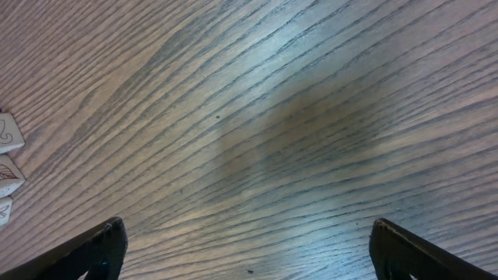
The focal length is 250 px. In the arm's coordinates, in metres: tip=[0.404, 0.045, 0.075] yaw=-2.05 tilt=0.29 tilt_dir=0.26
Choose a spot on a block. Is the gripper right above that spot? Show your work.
Block: pixel (12, 179)
Where the gripper would land: (270, 165)
Gap right in the image ≈ -0.236 m
Gap up in the image ≈ -0.031 m
Image right, in the arm's axes = (cos(yaw), sin(yaw)) = (cos(-2.05), sin(-2.05)) = (-0.461, -0.887)
Image up, in the arm's axes = (-sin(yaw), cos(yaw)) = (0.887, -0.461)
Move = gap right · image right + gap up · image up = -0.236 · (-0.461, -0.887) + (-0.031) · (0.887, -0.461) = (0.081, 0.224) m
New position = tip + move = (0.404, 0.045) + (0.081, 0.224) = (0.485, 0.269) m
Length of the move = √(0.081² + 0.224²) = 0.238 m
Lined up (within 0.02 m)? 0.238 ≥ 0.02, so no
